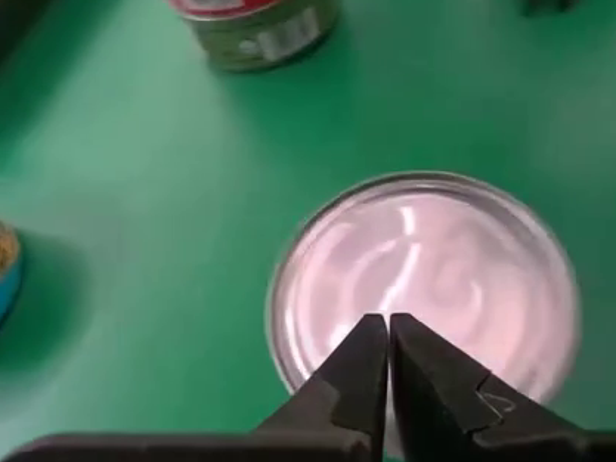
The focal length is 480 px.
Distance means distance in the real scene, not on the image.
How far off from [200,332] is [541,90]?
0.170m

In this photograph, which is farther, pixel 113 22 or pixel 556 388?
pixel 113 22

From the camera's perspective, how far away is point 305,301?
0.129 m

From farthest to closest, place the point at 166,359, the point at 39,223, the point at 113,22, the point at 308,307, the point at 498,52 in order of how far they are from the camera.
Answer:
the point at 113,22 > the point at 39,223 > the point at 498,52 > the point at 166,359 > the point at 308,307

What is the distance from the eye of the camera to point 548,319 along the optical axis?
0.115 meters

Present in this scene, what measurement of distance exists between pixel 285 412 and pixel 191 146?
192 millimetres

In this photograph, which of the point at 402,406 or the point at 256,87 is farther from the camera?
the point at 256,87

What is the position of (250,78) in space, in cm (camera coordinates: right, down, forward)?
(-2.9, -7.7, 24.8)

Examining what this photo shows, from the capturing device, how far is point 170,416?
6.69 inches

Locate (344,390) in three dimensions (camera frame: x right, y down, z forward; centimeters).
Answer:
(0.5, 2.3, 6.7)

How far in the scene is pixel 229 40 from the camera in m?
0.228

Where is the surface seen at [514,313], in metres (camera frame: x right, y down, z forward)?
(0.053, 0.021, 0.117)

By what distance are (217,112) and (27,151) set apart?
0.362 feet

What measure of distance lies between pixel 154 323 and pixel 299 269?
0.087 meters

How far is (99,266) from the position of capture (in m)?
0.214

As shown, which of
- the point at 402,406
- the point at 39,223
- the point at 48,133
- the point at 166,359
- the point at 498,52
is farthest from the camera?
the point at 48,133

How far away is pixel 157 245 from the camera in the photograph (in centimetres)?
21.1

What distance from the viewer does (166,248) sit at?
0.209 meters

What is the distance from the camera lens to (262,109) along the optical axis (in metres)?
0.235

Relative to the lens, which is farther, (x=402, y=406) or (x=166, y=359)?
(x=166, y=359)

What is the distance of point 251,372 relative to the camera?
17.0 cm

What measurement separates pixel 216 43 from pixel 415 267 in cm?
16.3

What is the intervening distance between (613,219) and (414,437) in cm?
12.7
